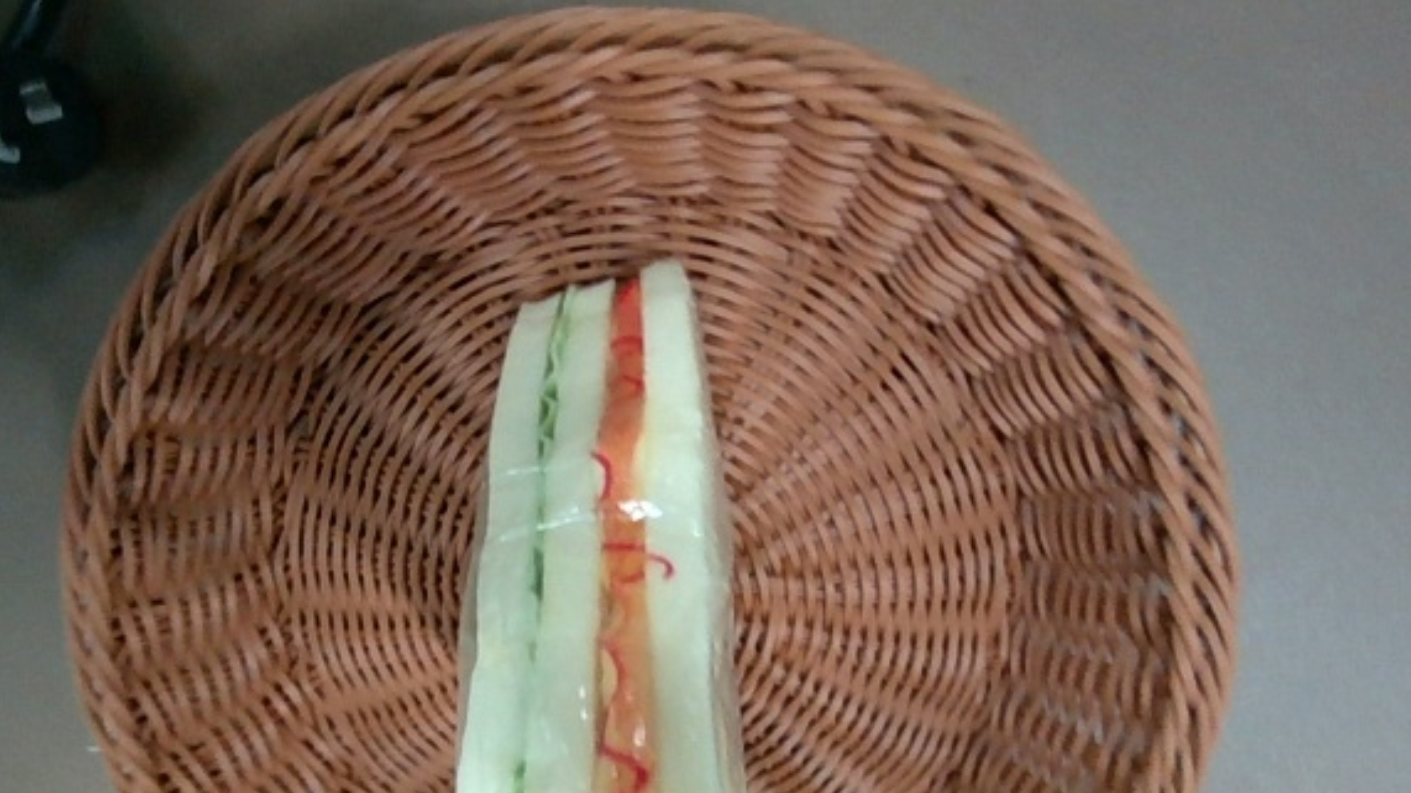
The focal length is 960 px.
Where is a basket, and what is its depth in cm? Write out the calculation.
Pixel: (1014, 347)
Edges: (65, 547), (1234, 547)
Span in pixels = 1234 - 65 = 1169 px
True span: about 28.9 cm
Depth = focal length * true span / span in pixels = 960 * 28.9 / 1169 = 23.7 cm
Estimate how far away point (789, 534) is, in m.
0.273
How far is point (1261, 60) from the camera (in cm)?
25.2
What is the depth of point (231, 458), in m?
0.263
